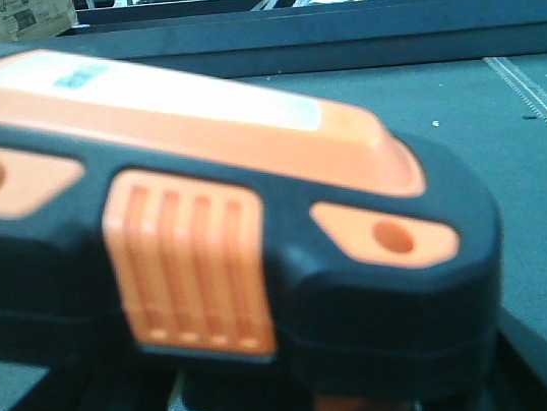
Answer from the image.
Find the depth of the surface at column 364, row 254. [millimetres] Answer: 63 millimetres
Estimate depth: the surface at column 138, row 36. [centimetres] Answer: 75.4 centimetres
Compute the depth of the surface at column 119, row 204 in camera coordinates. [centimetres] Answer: 6.4 centimetres
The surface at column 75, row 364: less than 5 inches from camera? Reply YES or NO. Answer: YES
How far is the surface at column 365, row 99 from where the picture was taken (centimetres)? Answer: 65.9 centimetres
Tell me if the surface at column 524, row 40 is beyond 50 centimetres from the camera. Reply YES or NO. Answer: YES
